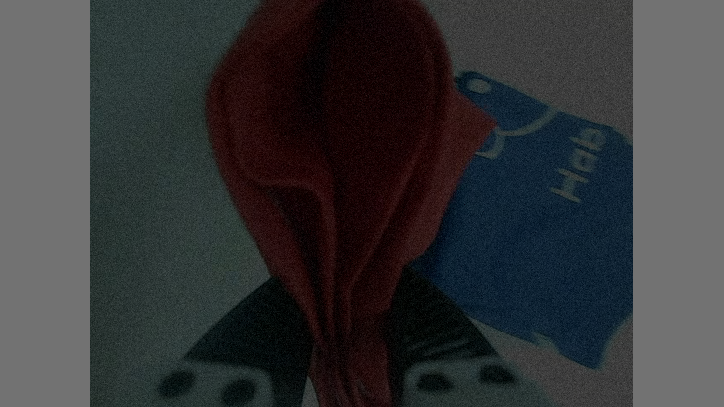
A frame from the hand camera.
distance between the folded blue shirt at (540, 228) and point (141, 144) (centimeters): 26.3
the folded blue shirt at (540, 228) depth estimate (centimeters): 22.9
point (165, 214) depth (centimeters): 26.2
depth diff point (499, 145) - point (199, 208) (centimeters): -4.0
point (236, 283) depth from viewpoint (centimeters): 27.1
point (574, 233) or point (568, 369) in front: point (574, 233)
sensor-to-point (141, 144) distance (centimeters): 25.8
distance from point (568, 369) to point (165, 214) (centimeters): 33.5
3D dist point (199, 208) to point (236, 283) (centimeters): 5.9
